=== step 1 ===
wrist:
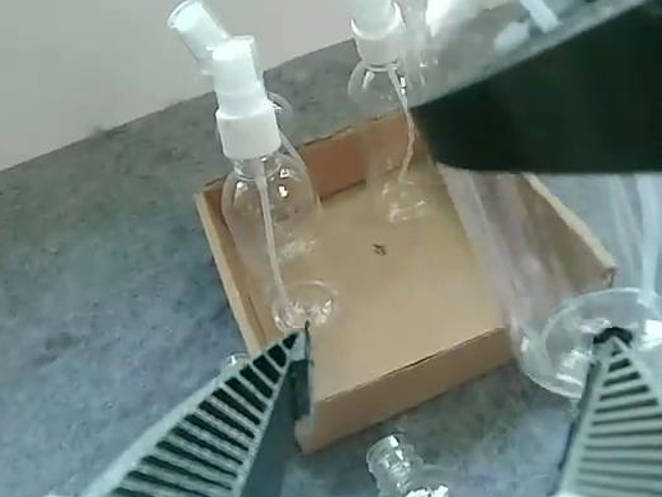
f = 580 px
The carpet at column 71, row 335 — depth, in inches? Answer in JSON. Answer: {"estimate_in": 12.7}
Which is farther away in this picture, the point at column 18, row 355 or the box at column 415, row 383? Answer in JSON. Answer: {"estimate": "point at column 18, row 355"}
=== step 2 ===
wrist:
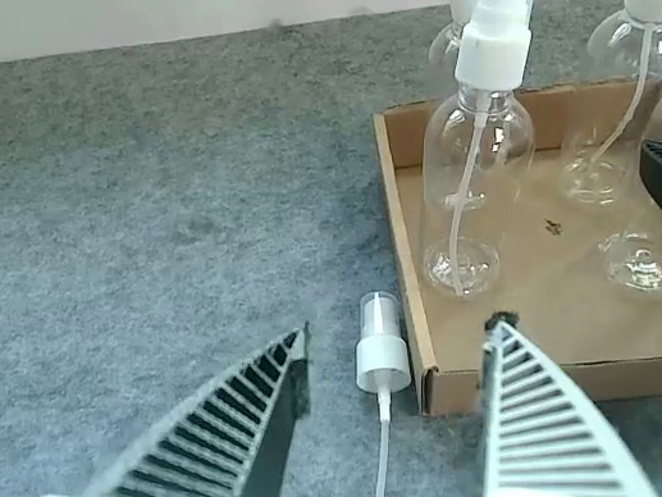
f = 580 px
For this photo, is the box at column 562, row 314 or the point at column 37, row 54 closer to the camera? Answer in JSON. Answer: {"estimate": "box at column 562, row 314"}
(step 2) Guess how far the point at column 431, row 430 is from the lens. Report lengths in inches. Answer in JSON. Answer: {"estimate_in": 9.3}
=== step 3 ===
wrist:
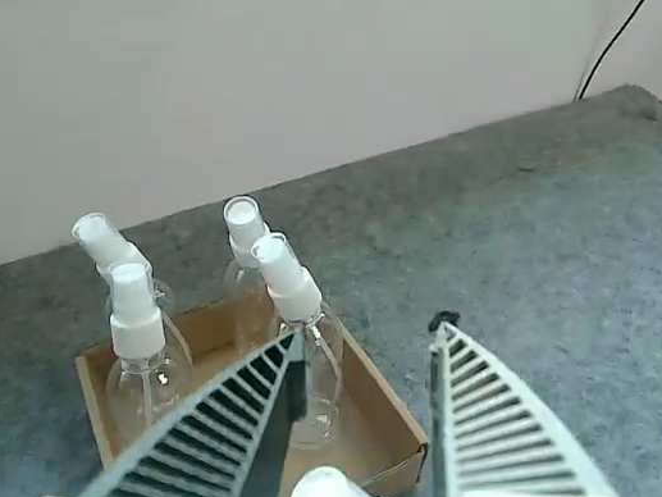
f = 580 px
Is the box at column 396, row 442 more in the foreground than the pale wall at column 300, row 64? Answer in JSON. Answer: {"estimate": true}
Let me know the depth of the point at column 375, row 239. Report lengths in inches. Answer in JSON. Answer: {"estimate_in": 19.6}
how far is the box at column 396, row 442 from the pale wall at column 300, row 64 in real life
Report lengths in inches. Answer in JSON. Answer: {"estimate_in": 13.0}
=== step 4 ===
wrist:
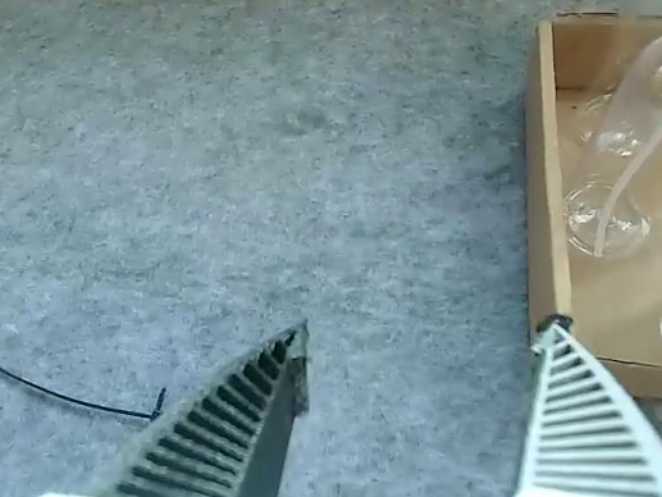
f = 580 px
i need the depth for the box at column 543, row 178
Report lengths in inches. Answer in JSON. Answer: {"estimate_in": 8.7}
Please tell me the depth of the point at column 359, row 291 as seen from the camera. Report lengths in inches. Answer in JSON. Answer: {"estimate_in": 9.6}
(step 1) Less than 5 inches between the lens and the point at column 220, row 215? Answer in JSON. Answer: {"estimate": false}
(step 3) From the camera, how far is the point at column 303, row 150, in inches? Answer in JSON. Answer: {"estimate_in": 22.0}
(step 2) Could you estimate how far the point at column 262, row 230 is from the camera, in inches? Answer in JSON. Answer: {"estimate_in": 12.4}
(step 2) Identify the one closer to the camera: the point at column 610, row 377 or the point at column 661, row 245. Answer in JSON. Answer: {"estimate": "point at column 610, row 377"}
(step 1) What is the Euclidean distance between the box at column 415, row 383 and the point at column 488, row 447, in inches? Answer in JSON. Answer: {"estimate_in": 1.6}
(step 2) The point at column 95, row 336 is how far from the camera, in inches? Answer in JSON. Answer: {"estimate_in": 11.1}
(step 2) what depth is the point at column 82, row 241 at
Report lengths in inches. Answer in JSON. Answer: {"estimate_in": 12.8}
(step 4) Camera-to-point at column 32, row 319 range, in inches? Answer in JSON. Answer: {"estimate_in": 9.8}
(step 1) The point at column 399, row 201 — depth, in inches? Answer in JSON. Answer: {"estimate_in": 13.4}
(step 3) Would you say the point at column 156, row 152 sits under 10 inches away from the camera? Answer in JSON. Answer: {"estimate": false}
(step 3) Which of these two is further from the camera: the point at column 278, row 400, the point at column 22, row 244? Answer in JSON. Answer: {"estimate": "point at column 22, row 244"}
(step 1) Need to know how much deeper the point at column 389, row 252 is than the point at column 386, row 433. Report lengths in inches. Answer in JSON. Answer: {"estimate_in": 2.6}
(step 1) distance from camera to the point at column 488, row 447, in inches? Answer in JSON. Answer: {"estimate_in": 9.5}
